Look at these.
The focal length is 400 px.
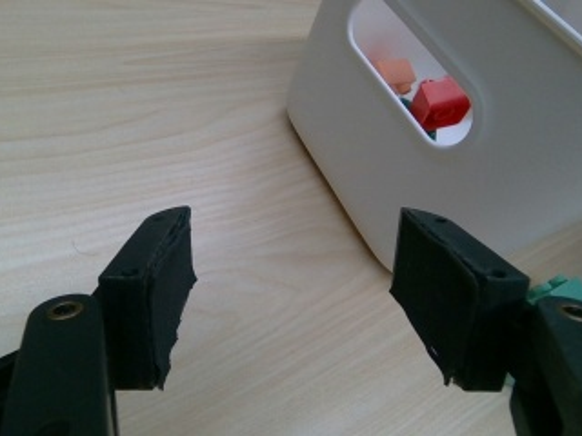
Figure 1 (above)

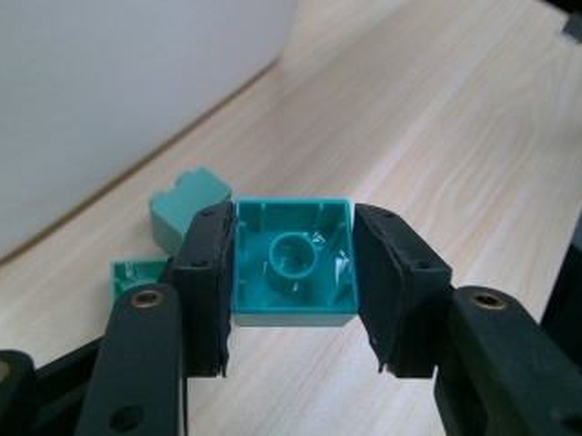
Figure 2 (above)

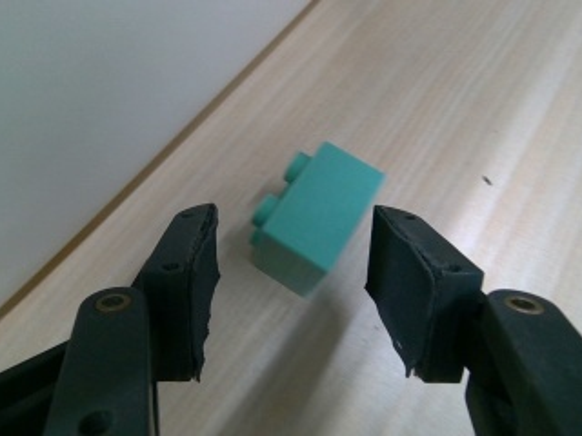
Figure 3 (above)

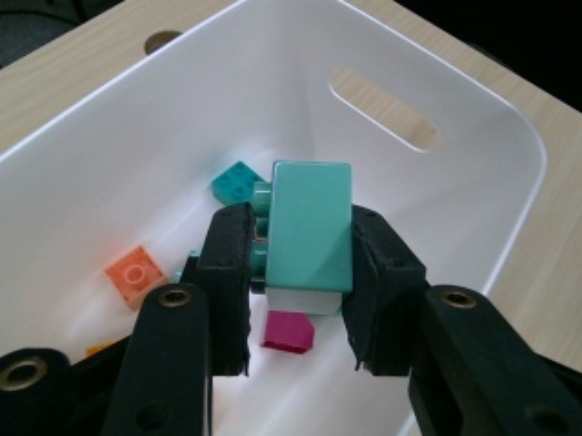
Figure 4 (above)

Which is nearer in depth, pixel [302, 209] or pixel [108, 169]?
pixel [302, 209]
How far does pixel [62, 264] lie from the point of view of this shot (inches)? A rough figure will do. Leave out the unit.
9
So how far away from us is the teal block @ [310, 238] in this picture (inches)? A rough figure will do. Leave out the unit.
4
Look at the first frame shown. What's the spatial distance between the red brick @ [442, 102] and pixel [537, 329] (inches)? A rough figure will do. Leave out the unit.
9
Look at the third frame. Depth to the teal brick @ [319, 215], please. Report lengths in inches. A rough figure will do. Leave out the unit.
3
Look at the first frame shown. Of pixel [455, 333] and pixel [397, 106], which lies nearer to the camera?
pixel [455, 333]
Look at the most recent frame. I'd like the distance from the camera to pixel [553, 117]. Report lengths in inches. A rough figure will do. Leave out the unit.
17
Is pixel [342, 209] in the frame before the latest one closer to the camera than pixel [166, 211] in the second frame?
yes
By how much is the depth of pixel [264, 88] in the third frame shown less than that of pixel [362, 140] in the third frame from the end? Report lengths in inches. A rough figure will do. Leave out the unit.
4
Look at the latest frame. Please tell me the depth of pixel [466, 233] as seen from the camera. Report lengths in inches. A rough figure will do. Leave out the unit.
9
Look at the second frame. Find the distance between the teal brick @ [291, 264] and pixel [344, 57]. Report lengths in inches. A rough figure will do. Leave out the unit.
9
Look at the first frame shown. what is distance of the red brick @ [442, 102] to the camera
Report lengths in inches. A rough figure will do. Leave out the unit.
10
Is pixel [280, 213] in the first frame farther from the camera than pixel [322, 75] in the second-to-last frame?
yes
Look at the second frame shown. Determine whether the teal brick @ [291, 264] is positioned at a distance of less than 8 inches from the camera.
yes
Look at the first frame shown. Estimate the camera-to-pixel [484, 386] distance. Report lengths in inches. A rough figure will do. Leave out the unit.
3
